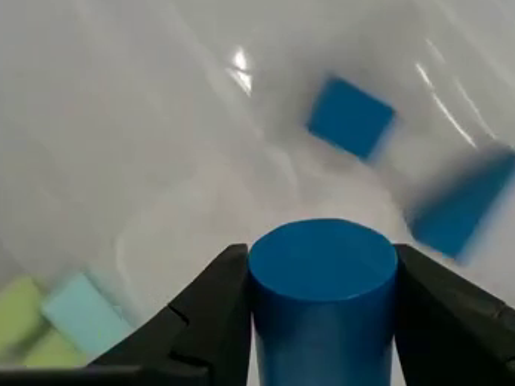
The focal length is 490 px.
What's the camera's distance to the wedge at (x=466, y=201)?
24.2cm.

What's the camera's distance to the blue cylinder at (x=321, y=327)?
8.6cm.

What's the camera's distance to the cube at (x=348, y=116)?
23.4cm.

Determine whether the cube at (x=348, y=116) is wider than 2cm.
Yes.

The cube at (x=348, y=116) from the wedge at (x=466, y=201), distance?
7.4cm.

